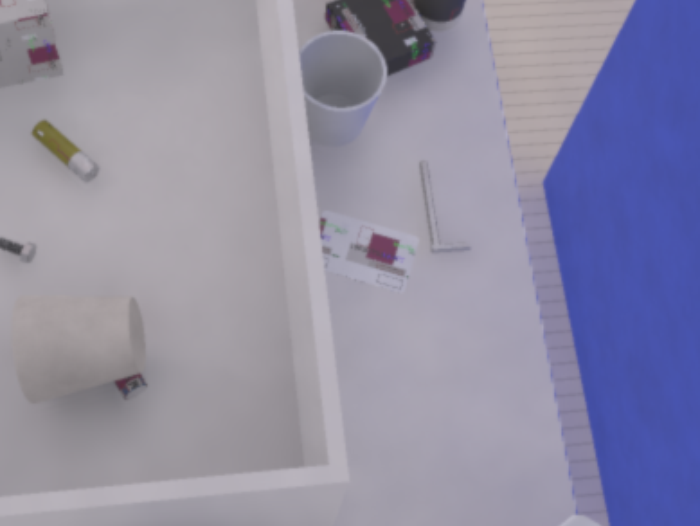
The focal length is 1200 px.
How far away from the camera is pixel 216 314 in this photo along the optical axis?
0.983 m

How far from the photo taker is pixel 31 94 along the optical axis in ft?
3.435

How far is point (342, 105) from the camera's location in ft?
3.500

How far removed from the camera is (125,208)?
1.013 metres

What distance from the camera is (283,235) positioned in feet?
3.201

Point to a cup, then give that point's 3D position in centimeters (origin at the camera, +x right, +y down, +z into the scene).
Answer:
(341,83), at (-0.8, -15.9, 105.7)

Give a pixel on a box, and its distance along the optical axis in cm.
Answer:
(384,22), 107.5 cm
